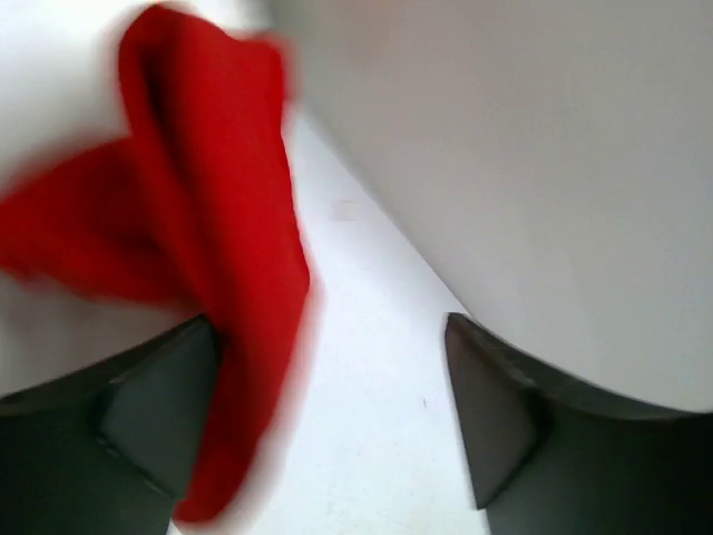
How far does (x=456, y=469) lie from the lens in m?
0.586

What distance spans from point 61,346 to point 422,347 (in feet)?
1.331

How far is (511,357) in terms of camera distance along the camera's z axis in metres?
0.100

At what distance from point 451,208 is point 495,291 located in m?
0.183

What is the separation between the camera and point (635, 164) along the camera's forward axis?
0.379 metres

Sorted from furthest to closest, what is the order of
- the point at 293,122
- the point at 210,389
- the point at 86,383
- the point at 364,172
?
the point at 364,172 > the point at 293,122 > the point at 210,389 > the point at 86,383

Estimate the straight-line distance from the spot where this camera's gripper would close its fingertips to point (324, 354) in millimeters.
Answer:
269

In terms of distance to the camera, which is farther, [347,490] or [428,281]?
[428,281]

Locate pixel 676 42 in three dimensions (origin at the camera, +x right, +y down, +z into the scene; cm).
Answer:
(22.0, -15.3, 29.0)

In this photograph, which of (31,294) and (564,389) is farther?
(31,294)

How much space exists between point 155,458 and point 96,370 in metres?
0.023

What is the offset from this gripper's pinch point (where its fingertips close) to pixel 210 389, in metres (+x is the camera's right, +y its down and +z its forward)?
(-0.034, 0.016, -0.027)

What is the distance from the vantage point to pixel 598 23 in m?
0.291

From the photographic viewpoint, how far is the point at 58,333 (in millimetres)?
240

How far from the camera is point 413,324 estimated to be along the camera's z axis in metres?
0.541

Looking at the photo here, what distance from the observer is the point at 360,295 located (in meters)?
0.464

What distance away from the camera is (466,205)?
0.475m

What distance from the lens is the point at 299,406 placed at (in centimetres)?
37.7

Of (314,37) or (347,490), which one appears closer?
(314,37)

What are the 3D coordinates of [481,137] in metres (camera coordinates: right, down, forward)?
(0.121, -0.121, 0.394)

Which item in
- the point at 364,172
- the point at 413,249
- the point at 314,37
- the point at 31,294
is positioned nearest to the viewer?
the point at 31,294

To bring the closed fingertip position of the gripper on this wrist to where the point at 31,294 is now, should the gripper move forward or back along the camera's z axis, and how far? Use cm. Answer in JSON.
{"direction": "forward", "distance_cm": 8.3}

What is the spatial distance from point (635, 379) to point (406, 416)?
0.498 meters

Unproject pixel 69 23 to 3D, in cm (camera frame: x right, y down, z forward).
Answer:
(-16.8, -14.9, 26.0)

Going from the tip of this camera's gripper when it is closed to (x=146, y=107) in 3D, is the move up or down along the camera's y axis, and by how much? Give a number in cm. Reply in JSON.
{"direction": "up", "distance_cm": 6.5}

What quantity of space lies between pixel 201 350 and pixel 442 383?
514 millimetres

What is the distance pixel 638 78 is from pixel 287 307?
323 millimetres
